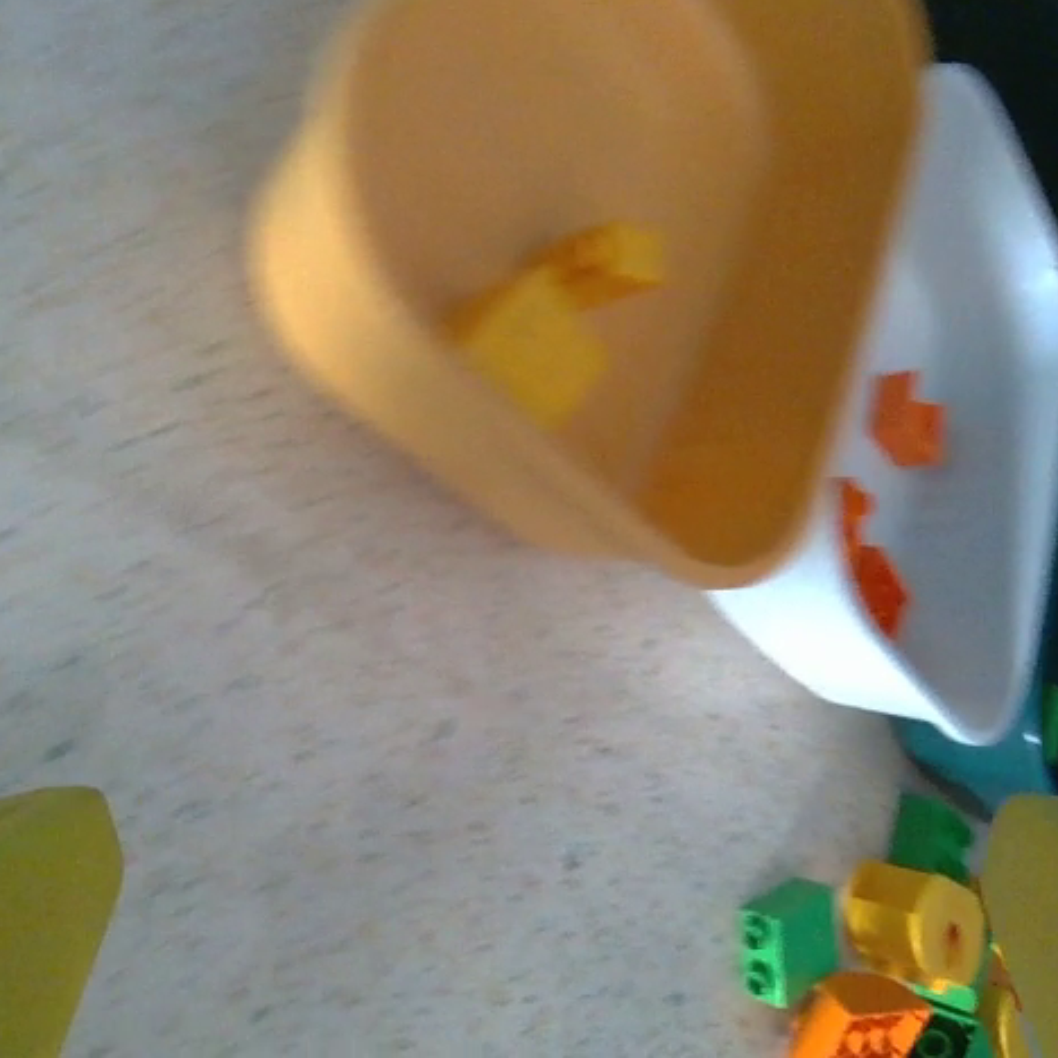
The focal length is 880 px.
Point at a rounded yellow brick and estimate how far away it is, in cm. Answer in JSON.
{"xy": [914, 923], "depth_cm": 33.9}
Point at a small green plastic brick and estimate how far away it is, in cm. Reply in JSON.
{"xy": [790, 923], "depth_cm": 31.1}
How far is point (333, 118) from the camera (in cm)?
15.2
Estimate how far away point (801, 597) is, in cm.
26.8
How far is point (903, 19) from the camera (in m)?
0.301
